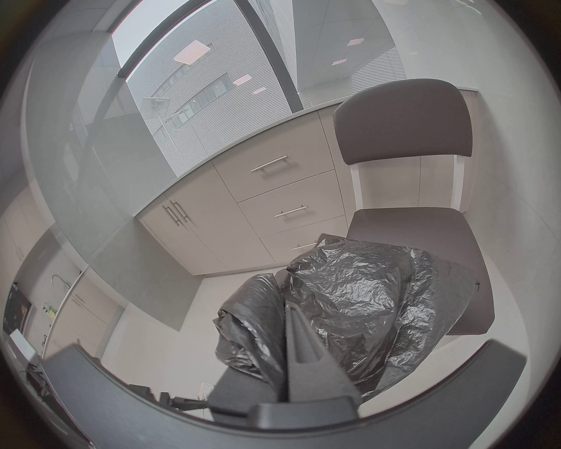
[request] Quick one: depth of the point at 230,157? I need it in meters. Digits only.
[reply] 0.549
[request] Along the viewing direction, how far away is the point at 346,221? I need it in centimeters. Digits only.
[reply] 68.0
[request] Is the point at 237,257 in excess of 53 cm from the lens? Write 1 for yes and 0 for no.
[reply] 1
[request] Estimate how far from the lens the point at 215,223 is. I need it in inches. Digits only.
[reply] 30.3
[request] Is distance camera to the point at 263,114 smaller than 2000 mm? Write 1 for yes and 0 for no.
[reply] 1
